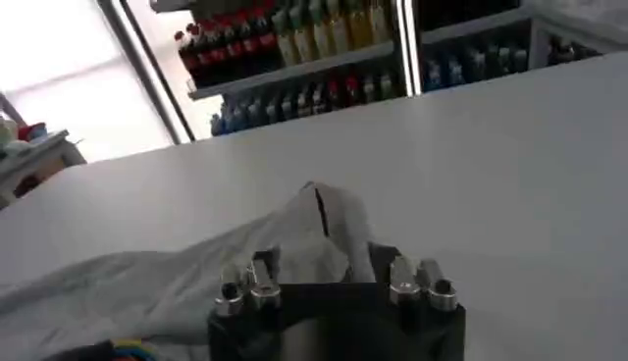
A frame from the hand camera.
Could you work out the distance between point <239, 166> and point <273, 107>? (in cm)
96.5 cm
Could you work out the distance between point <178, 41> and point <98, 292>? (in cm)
130.5 cm
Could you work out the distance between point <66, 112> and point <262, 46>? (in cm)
197.8 cm
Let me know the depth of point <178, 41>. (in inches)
53.9 in
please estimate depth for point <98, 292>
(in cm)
34.7 cm
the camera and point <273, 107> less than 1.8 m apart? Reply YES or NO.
YES
